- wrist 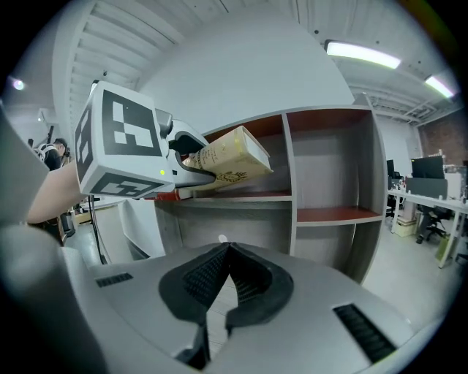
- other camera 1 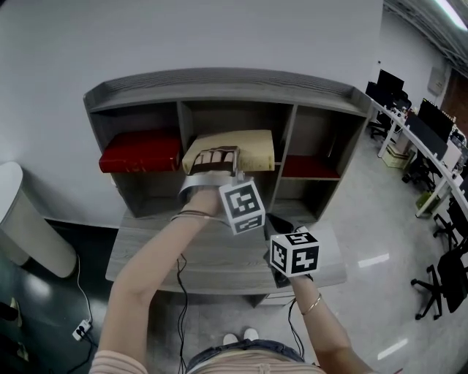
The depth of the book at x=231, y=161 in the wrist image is 16.3 cm.
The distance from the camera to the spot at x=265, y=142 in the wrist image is 37.6 cm.
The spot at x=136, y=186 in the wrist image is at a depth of 7.8 cm.
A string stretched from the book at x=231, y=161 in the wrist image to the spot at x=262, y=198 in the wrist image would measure 14.3 cm.
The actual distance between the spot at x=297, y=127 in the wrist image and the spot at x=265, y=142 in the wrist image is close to 12.1 cm.
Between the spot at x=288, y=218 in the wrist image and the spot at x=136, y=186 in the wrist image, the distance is 42.3 cm.
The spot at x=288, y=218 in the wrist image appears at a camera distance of 37.1 cm.
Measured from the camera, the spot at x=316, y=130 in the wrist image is 29.5 cm away.
